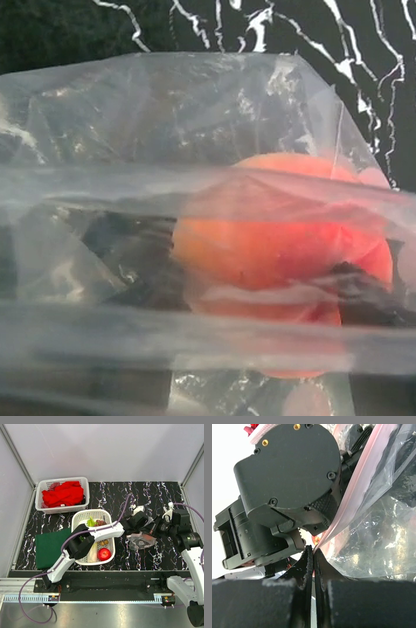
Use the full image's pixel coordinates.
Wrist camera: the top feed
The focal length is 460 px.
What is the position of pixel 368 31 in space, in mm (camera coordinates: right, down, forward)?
(78, -87, 215)

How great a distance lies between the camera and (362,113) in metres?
0.220

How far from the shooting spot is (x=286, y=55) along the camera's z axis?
20.1 cm

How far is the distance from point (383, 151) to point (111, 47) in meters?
0.140

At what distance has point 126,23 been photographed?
17.5 cm

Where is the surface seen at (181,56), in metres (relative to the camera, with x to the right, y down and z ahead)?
(-0.010, -0.060, 0.186)

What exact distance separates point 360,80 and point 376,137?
1.19 inches

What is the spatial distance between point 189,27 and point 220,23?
0.53 inches

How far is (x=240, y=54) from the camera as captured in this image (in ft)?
0.635

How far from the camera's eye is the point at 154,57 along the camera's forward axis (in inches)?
7.18

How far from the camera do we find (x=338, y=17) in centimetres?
20.8

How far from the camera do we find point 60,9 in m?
0.167

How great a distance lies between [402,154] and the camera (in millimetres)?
233
